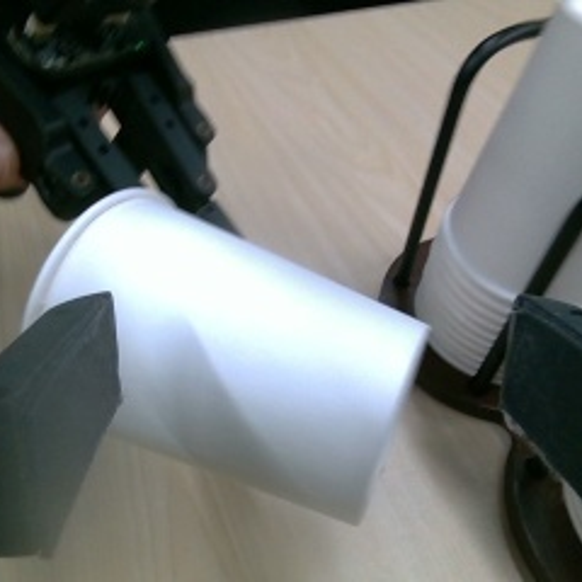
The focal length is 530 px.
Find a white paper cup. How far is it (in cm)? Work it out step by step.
Position in the image: (270, 360)
Opposite edges: (45, 269), (392, 438)
Apparent size = sqrt((392 - 45)^2 + (438 - 269)^2) = 386 px
Real size ≈ 9.4 cm
Distance = focal length * real size / apparent size = 530 * 9.4 / 386 = 12.9 cm
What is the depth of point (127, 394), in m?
0.132
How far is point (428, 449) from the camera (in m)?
0.219
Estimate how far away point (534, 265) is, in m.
0.179
